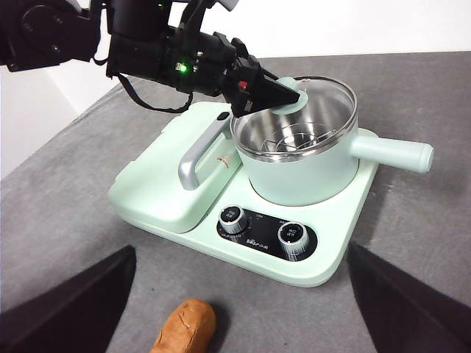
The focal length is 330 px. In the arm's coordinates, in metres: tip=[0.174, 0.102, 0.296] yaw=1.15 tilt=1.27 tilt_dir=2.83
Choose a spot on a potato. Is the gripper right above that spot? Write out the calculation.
Potato: pixel (185, 329)
Where the gripper would land: below the image
Gap right in the image ≈ -0.138 m
Gap up in the image ≈ 0.094 m
Image right, in the arm's axes = (cos(yaw), sin(yaw)) = (cos(1.15), sin(1.15)) = (0.408, 0.913)
Image up, in the arm's axes = (-sin(yaw), cos(yaw)) = (-0.913, 0.408)
Move = gap right * image right + gap up * image up = -0.138 * (0.408, 0.913) + 0.094 * (-0.913, 0.408) = (-0.142, -0.088) m
Target = tip + move = (0.174, 0.102) + (-0.142, -0.088) = (0.032, 0.014) m
Distance to move = sqrt((-0.142)^2 + (-0.088)^2) = 0.167 m
Lined up (within 0.02 m)? 0.167 >= 0.02, so no
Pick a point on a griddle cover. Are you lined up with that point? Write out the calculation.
Griddle cover: pixel (159, 199)
Where the gripper would land: below the image
Gap right in the image ≈ -0.177 m
Gap up in the image ≈ 0.257 m
Image right, in the arm's axes = (cos(yaw), sin(yaw)) = (cos(1.15), sin(1.15)) = (0.408, 0.913)
Image up, in the arm's axes = (-sin(yaw), cos(yaw)) = (-0.913, 0.408)
Move = gap right * image right + gap up * image up = -0.177 * (0.408, 0.913) + 0.257 * (-0.913, 0.408) = (-0.307, -0.057) m
Target = tip + move = (0.174, 0.102) + (-0.307, -0.057) = (-0.133, 0.045) m
Distance to move = sqrt((-0.307)^2 + (-0.057)^2) = 0.312 m
Lined up (within 0.02 m)? 0.312 >= 0.02, so no
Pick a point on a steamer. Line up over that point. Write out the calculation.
Steamer: pixel (302, 157)
Where the gripper would land: below the image
Gap right in the image ≈ 0.027 m
Gap up in the image ≈ 0.217 m
Image right, in the arm's axes = (cos(yaw), sin(yaw)) = (cos(1.15), sin(1.15)) = (0.408, 0.913)
Image up, in the arm's axes = (-sin(yaw), cos(yaw)) = (-0.913, 0.408)
Move = gap right * image right + gap up * image up = 0.027 * (0.408, 0.913) + 0.217 * (-0.913, 0.408) = (-0.187, 0.113) m
Target = tip + move = (0.174, 0.102) + (-0.187, 0.113) = (-0.013, 0.215) m
Distance to move = sqrt((-0.187)^2 + 0.113^2) = 0.218 m
Lined up to begin with (within 0.02 m)? 0.218 >= 0.02, so no
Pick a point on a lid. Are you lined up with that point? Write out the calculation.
Lid: pixel (324, 88)
Where the gripper would land: below the image
Gap right in the image ≈ 0.073 m
Gap up in the image ≈ 0.320 m
Image right, in the arm's axes = (cos(yaw), sin(yaw)) = (cos(1.15), sin(1.15)) = (0.408, 0.913)
Image up, in the arm's axes = (-sin(yaw), cos(yaw)) = (-0.913, 0.408)
Move = gap right * image right + gap up * image up = 0.073 * (0.408, 0.913) + 0.320 * (-0.913, 0.408) = (-0.262, 0.197) m
Target = tip + move = (0.174, 0.102) + (-0.262, 0.197) = (-0.088, 0.299) m
Distance to move = sqrt((-0.262)^2 + 0.197^2) = 0.328 m
Lined up (within 0.02 m)? 0.328 >= 0.02, so no
